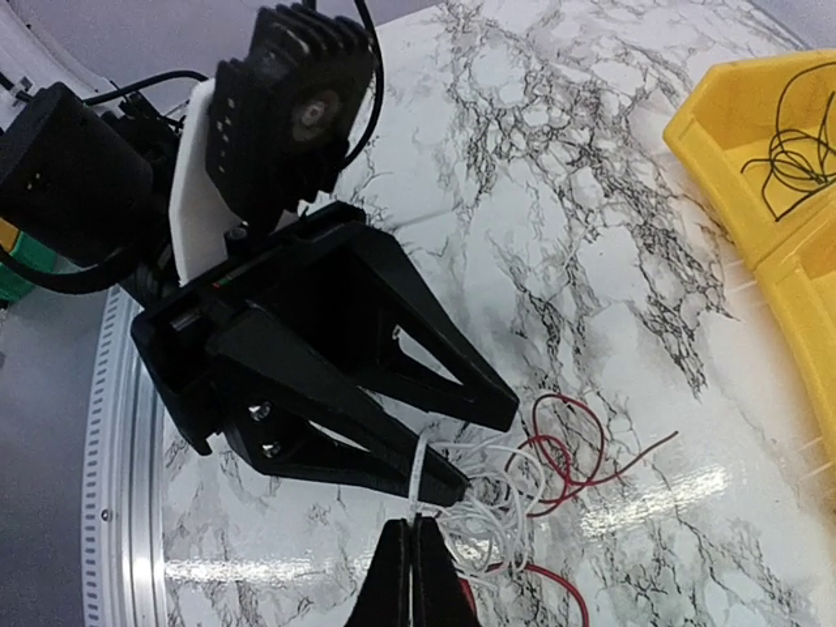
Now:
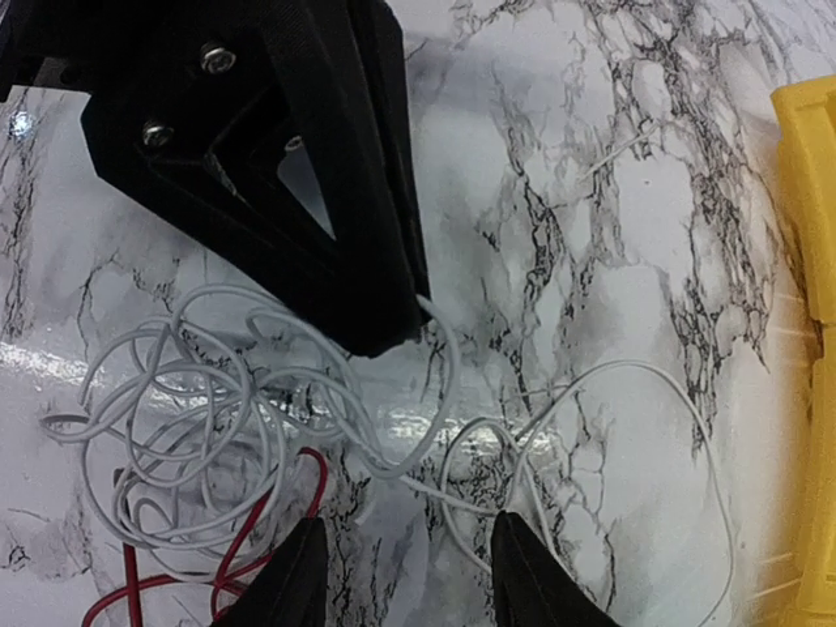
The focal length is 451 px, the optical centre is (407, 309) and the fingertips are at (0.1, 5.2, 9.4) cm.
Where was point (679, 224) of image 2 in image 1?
[631, 266]
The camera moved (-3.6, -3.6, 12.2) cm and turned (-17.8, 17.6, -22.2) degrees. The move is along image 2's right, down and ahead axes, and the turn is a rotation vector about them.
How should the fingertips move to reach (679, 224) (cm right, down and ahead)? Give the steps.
In image 1: (631, 266)
Lens distortion: too large to triangulate
Depth ~ 16.0 cm
Right of the camera ~ 11.2 cm
Down from the camera ~ -3.5 cm
Offset = (right, down, depth) - fingertips = (11.2, -3.5, 16.0) - (0.1, 5.2, 9.4) = (11.1, -8.7, 6.6) cm
Is that point where the fingertips would close? no
